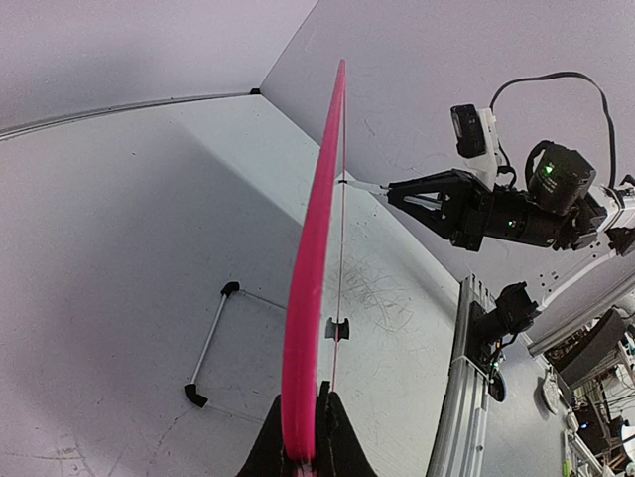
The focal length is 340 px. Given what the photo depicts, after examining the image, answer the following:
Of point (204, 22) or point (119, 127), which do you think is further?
point (204, 22)

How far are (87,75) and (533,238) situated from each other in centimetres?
64.3

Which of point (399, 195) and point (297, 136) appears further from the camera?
point (297, 136)

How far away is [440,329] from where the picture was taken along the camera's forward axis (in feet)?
1.967

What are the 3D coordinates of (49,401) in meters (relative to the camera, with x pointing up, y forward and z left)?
(-0.141, 0.198, 0.217)

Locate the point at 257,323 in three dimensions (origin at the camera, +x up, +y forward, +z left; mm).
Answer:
(-107, 384, 61)

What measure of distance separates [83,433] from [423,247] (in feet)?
2.471

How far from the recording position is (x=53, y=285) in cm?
26.2

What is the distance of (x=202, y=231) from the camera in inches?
16.92

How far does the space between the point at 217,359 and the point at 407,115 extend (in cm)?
65.5

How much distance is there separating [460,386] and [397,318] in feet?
0.556

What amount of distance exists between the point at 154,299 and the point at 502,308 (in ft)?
2.006

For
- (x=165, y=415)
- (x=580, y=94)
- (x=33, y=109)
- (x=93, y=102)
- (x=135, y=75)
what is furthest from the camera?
(x=580, y=94)

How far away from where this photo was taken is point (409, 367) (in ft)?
1.576

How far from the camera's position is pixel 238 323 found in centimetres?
37.0

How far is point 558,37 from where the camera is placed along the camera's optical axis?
502 millimetres

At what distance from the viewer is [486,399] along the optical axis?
1.686 ft

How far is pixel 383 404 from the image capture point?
1.322 ft

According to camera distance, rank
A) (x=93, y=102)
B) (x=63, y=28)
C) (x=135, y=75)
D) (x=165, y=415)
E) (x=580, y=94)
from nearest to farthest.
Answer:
1. (x=165, y=415)
2. (x=63, y=28)
3. (x=93, y=102)
4. (x=135, y=75)
5. (x=580, y=94)

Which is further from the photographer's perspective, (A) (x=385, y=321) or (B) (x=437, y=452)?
(A) (x=385, y=321)

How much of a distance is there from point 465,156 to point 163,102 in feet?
1.788

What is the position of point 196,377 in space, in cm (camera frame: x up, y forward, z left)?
(-14.2, 29.9, 11.0)

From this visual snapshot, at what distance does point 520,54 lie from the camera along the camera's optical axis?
0.559m
